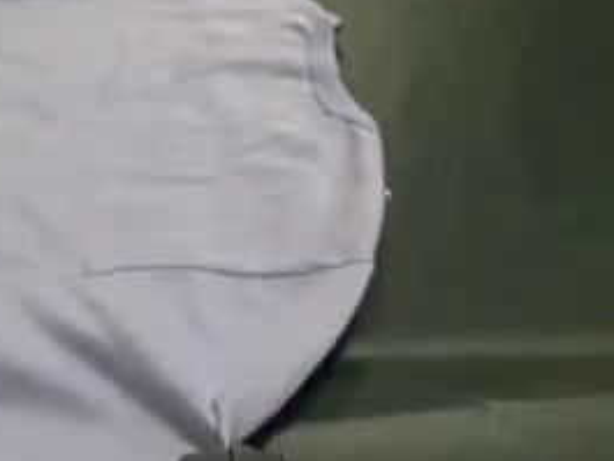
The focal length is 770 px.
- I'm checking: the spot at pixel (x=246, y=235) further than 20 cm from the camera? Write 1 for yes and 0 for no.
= 1
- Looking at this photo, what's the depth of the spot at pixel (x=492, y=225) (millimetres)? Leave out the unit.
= 360
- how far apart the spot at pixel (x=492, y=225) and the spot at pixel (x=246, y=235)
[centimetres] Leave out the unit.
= 11.2
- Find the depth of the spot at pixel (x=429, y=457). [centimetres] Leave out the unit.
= 25.7
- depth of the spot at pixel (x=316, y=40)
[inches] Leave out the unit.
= 18.7
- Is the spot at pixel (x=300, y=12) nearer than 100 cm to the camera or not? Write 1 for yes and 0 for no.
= 1
